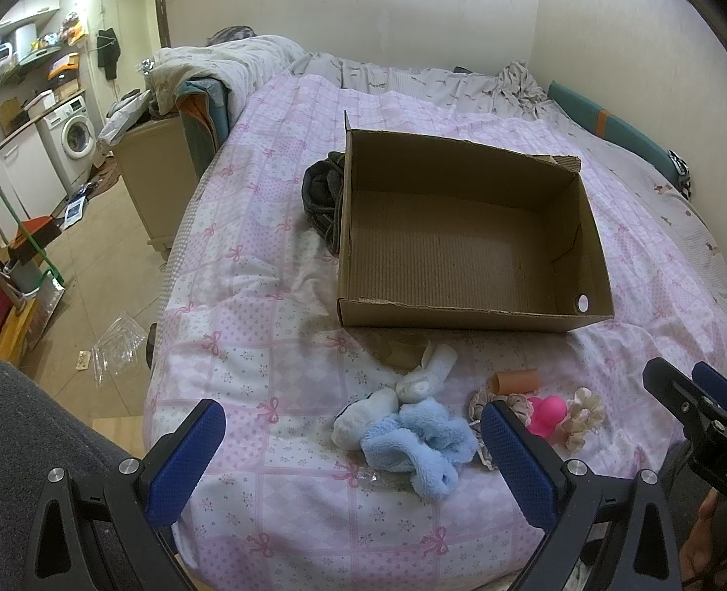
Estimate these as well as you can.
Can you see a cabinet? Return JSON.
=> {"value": true}
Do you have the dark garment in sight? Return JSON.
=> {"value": true}
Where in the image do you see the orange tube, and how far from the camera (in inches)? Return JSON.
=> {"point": [515, 381], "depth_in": 10}
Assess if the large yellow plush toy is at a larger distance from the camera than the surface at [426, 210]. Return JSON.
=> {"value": null}
